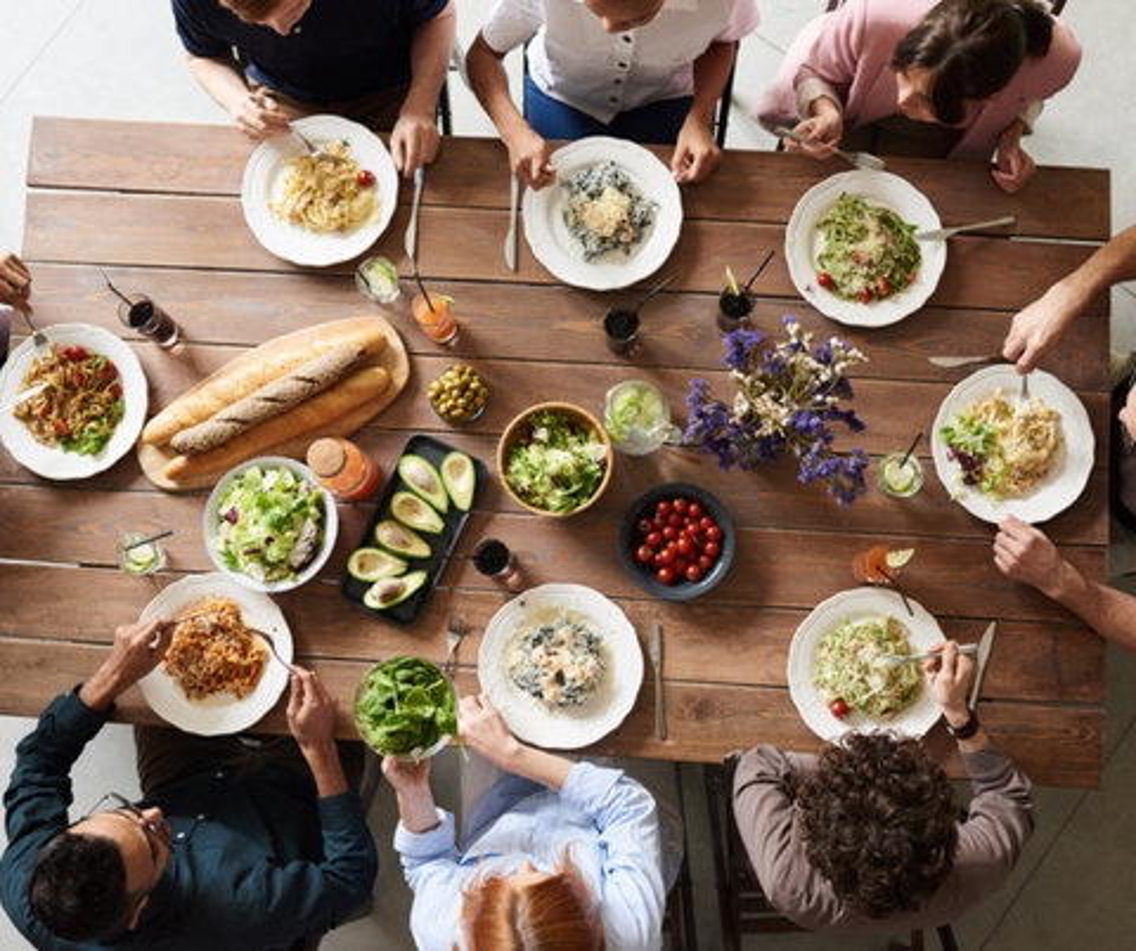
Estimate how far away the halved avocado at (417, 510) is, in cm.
203.1
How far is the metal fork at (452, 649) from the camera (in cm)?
200.6
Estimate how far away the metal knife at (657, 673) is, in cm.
198.2
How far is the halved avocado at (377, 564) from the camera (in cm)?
202.0
